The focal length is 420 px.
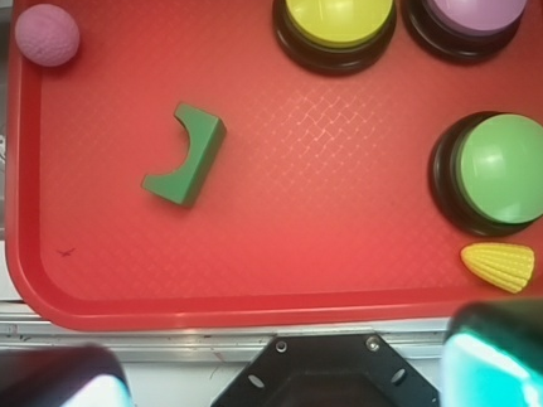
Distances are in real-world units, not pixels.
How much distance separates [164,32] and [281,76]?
0.092 metres

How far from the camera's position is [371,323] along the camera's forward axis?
0.925 feet

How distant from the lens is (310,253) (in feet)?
0.946

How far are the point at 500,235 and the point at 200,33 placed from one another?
0.847 ft

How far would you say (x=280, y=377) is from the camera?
10.62 inches

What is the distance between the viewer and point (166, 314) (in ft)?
0.913

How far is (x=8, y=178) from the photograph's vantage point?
28.7 centimetres

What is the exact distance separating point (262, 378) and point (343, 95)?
20.4 cm

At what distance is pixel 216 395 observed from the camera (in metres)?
0.293

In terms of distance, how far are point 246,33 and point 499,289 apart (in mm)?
257

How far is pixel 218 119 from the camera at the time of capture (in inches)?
11.00

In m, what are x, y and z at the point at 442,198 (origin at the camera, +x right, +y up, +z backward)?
(0.118, 0.004, -0.282)

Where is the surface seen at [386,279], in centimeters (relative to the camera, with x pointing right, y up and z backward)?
(8.0, -5.3, -28.6)

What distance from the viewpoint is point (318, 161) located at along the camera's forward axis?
0.293m

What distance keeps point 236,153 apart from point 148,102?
0.240ft

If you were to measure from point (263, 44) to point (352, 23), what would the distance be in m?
0.067

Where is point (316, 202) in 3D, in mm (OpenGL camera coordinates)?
(31, 1, -291)

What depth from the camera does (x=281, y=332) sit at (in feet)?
0.930
